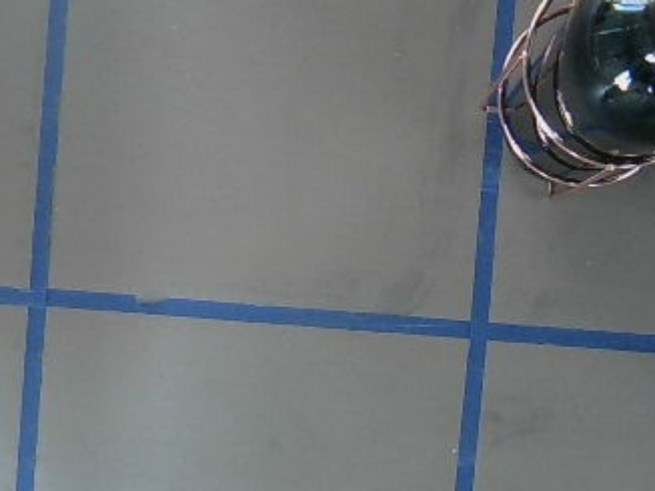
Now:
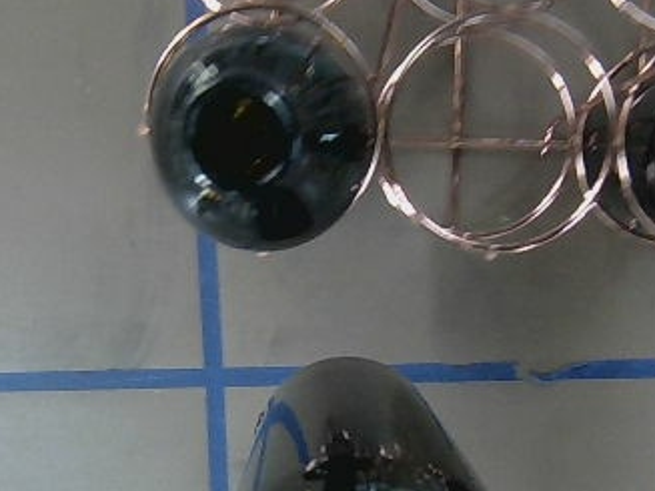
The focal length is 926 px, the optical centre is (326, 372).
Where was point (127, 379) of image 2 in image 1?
[398, 325]
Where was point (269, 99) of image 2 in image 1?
out of view
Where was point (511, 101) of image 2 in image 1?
out of view
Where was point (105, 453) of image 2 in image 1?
[367, 393]
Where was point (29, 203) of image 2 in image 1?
[335, 156]
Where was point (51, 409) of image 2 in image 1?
[324, 346]
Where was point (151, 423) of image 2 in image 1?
[414, 368]
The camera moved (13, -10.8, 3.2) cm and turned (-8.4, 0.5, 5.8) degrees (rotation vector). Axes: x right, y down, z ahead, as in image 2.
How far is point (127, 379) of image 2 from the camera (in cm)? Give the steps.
In image 1: (398, 325)
Lens distortion: small
Corrected for the turn = (398, 325) rotated by (8.4, -0.5, -5.8) degrees = (379, 180)
Shift in x = 379 − 127 = 252 px
Pixels from centre = 379 − 326 = 53 px
Depth = (focal length × move right − pixels from centre × move ahead) ÷ shift = (926 × 13 − 53 × 3.2) ÷ 252 = (12038 − 169.6) ÷ 252 = 11868.4 ÷ 252 = 47.1 cm
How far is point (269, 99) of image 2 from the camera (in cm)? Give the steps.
In image 1: out of view, so can't triangulate
Estimated depth ≈ 19.9 cm
